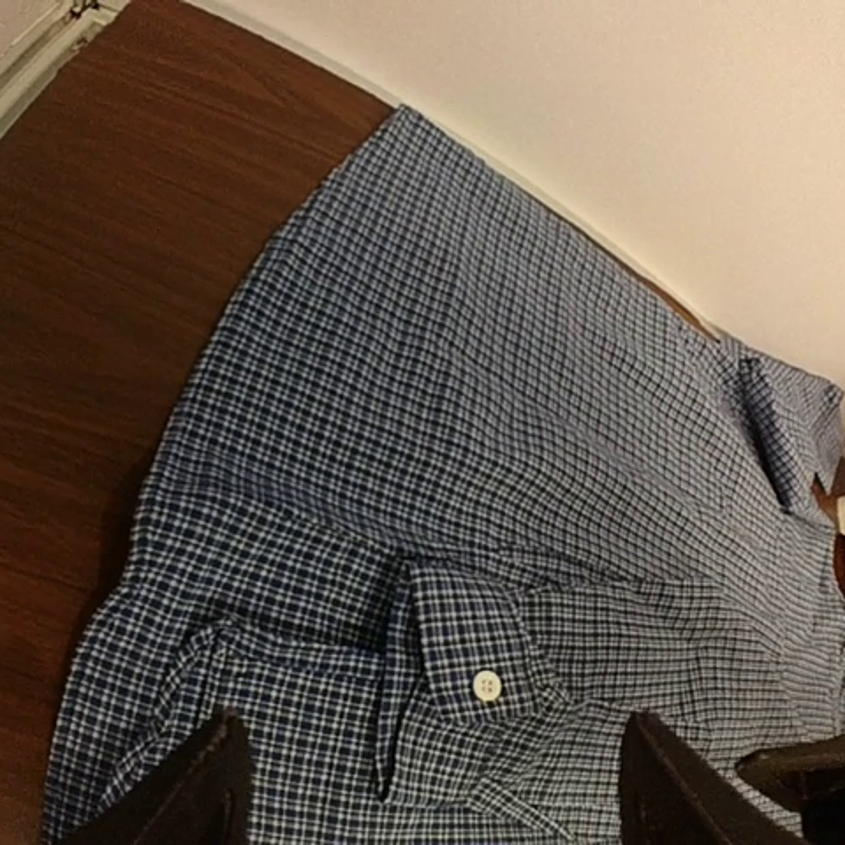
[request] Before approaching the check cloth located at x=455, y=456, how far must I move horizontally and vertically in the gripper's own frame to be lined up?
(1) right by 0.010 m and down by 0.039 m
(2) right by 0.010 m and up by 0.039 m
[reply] (1)
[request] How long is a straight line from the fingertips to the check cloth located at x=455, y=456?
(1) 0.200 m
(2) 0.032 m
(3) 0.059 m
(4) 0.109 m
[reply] (1)
